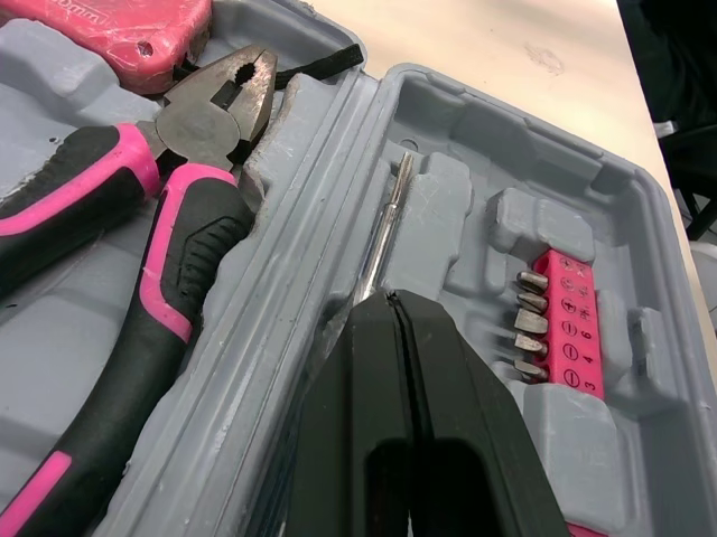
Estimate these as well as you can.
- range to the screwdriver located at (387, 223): 12 centimeters.
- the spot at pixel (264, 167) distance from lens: 12 centimeters.
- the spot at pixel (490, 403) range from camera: 6 centimeters.
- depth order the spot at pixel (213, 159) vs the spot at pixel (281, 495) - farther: The spot at pixel (213, 159).
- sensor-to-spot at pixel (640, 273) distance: 15 centimeters.
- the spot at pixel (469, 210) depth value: 14 centimeters.
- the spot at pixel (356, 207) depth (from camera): 12 centimeters.
